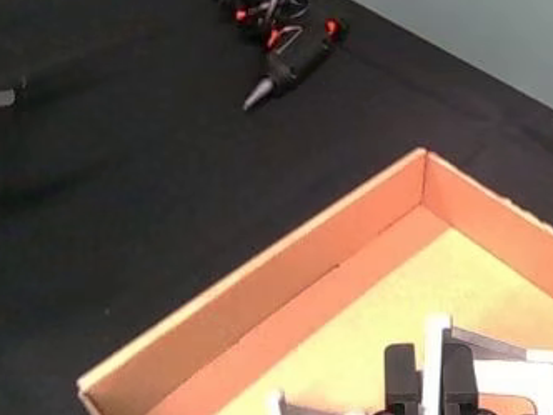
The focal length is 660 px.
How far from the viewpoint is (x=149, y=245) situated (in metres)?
0.370

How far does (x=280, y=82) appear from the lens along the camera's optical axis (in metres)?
0.446

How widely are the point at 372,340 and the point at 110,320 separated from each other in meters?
0.127

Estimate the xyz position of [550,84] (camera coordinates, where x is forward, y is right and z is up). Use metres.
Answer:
(0.757, 0.335, 0.150)

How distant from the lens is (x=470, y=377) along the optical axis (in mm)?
144

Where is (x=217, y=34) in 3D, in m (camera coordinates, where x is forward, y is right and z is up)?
(0.516, -0.046, 0.136)

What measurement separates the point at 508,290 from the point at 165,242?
7.25 inches

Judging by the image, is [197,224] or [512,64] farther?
[512,64]

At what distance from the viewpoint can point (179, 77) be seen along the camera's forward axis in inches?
18.84

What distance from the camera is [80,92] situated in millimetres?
470

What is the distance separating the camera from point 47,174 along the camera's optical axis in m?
0.413

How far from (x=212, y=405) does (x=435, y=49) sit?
1.030 feet

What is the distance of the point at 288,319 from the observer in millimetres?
328

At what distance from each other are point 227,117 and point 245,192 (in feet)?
0.238

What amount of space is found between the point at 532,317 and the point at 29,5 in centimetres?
46.4

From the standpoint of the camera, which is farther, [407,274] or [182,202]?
[182,202]

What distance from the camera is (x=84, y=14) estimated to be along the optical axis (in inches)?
21.53

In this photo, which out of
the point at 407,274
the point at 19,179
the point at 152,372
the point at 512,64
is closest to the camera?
the point at 152,372

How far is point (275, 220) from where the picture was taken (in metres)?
0.377

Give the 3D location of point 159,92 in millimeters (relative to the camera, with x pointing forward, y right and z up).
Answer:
(466, -80, 80)

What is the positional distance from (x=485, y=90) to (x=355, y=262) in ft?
0.596

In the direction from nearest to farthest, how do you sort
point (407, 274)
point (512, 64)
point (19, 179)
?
point (407, 274), point (19, 179), point (512, 64)

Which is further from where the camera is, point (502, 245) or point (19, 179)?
point (19, 179)
